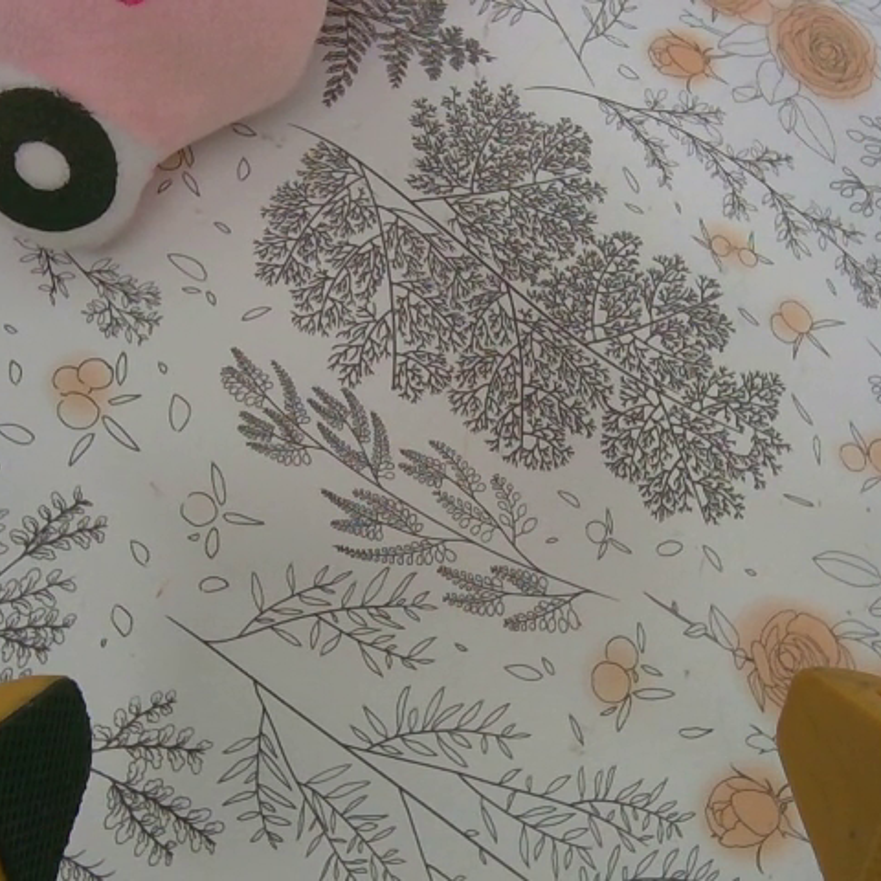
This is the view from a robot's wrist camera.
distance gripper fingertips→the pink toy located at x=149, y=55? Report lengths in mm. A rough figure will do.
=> Looks like 135 mm.
